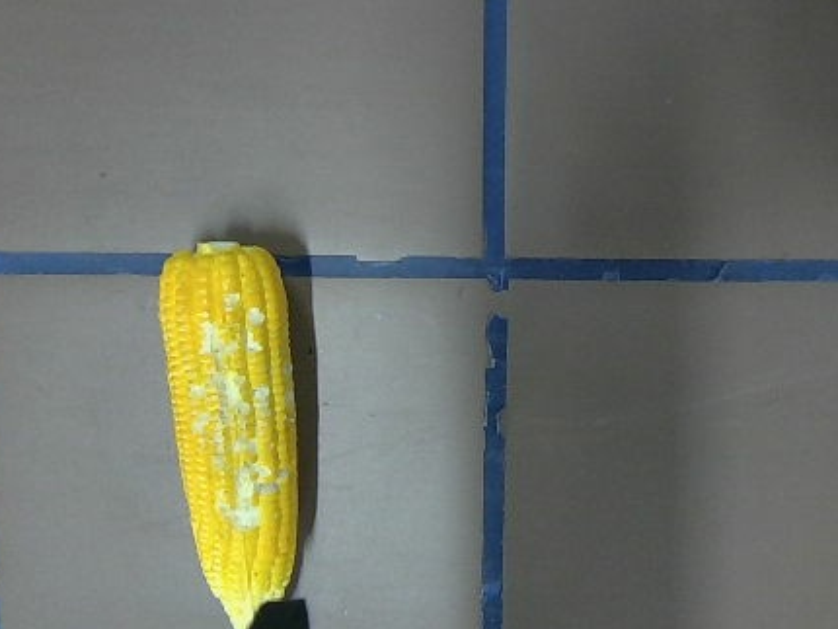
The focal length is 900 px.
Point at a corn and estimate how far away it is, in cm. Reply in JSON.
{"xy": [223, 298], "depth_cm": 36.8}
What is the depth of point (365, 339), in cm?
41.4
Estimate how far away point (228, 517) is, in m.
0.381
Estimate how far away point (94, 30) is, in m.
0.387
